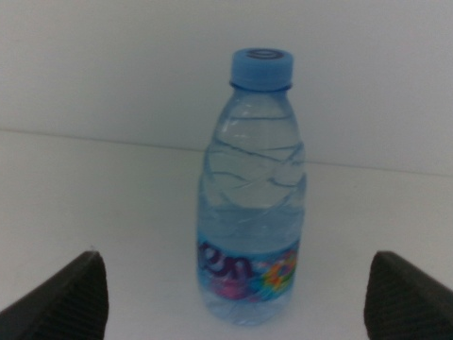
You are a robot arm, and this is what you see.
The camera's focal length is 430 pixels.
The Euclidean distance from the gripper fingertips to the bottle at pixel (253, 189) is 4.6 inches.
